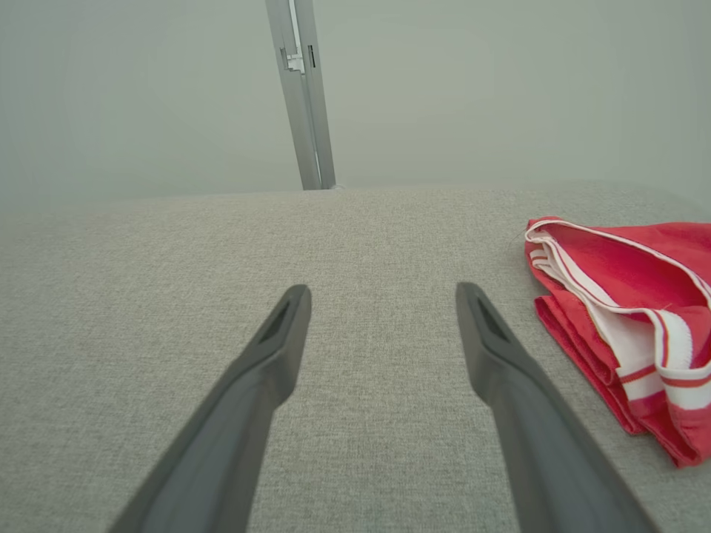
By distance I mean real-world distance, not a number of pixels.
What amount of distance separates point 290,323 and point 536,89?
2.351 ft

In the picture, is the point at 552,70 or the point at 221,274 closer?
the point at 221,274

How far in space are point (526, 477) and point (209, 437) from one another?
0.06m

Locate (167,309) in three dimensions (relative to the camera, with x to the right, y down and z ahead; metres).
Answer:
(-0.138, 0.031, 0.271)

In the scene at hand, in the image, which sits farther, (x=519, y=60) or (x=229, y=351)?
(x=519, y=60)

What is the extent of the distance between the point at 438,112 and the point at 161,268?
56.0 centimetres

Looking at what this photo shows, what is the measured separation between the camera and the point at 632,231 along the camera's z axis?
257mm

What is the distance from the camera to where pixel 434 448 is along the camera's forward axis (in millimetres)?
176

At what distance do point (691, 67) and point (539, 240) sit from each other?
0.64 m

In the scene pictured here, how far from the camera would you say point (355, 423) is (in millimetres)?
190

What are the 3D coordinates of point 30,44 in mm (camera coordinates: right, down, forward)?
(-600, -411, 659)

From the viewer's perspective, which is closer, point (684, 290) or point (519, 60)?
point (684, 290)

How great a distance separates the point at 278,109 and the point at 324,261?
1.638 feet

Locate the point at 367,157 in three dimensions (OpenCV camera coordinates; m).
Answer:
(0.026, -0.222, 0.740)

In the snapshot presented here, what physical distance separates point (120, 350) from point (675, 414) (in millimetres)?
308

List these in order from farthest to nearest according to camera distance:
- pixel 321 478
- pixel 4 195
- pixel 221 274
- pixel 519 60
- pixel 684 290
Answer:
pixel 4 195
pixel 519 60
pixel 221 274
pixel 684 290
pixel 321 478

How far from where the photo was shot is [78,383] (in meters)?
0.23

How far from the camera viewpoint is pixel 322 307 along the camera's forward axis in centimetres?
25.8

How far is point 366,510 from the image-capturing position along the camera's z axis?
0.16 meters

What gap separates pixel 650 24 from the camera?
1.804 feet

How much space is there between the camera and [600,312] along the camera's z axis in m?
0.20

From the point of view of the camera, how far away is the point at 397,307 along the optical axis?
254 mm

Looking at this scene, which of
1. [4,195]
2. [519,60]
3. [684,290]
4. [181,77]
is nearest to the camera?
[684,290]
